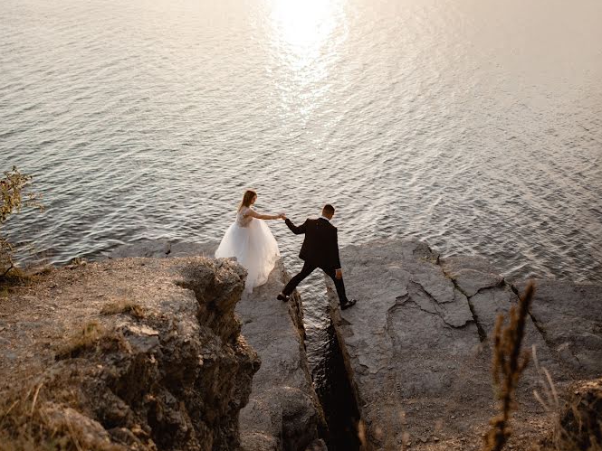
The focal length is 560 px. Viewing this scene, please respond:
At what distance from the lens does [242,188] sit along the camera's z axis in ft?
75.5

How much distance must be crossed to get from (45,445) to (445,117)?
29.5 metres

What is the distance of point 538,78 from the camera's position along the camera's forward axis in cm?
3712

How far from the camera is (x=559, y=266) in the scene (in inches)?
762

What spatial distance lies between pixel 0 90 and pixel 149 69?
970cm

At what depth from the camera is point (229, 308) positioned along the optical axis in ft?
34.0

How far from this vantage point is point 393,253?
18.0 m

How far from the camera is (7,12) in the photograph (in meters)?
47.0

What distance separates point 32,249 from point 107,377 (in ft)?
41.4

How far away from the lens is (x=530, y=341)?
14.2 m

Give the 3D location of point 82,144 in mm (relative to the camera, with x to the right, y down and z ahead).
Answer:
(-10280, -3837, 25634)

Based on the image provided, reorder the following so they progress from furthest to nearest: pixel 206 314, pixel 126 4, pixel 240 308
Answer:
pixel 126 4 > pixel 240 308 > pixel 206 314

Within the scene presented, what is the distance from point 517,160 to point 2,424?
83.8 feet

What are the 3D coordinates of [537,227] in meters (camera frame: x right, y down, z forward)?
(8.94, 0.06, 21.60)

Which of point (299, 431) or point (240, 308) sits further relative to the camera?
point (240, 308)

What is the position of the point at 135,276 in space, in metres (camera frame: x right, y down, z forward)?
(-3.20, 0.98, 10.63)

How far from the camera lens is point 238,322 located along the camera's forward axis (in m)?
10.7

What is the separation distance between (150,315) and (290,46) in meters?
38.8

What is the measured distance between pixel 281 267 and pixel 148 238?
570 cm

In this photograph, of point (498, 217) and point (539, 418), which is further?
point (498, 217)

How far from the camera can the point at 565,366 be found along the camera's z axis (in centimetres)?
1343

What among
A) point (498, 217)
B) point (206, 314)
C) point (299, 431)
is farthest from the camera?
point (498, 217)
